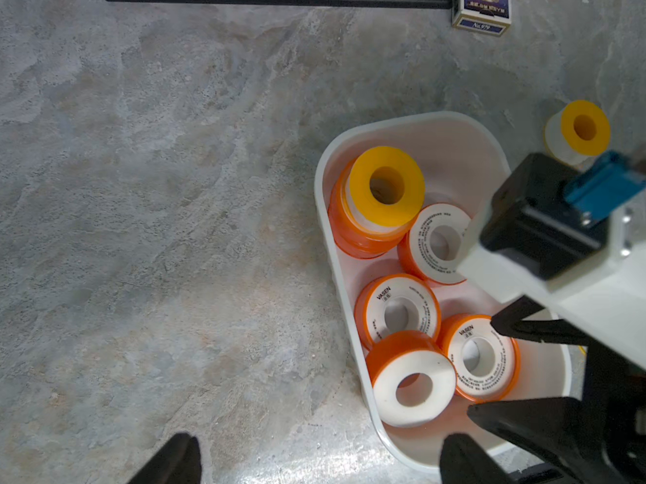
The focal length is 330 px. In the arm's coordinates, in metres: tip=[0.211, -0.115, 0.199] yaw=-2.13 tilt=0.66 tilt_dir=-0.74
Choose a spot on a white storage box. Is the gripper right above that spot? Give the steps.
White storage box: pixel (455, 151)
Going straight down, the gripper lands at: (290, 364)
Gap right in the picture ≈ 0.151 m
Gap up in the picture ≈ 0.181 m
Picture right, in the arm's axes = (cos(yaw), sin(yaw)) = (cos(-2.13), sin(-2.13)) = (-0.531, -0.848)
Picture up, in the arm's axes = (-sin(yaw), cos(yaw)) = (0.848, -0.531)
Move = gap right × picture right + gap up × picture up = 0.151 × (-0.531, -0.848) + 0.181 × (0.848, -0.531) = (0.073, -0.224) m
Goal = tip + move = (0.211, -0.115) + (0.073, -0.224) = (0.284, -0.339) m
Distance to move = √(0.073² + (-0.224)²) = 0.236 m
Lined up (within 0.02 m)? 0.236 ≥ 0.02, so no
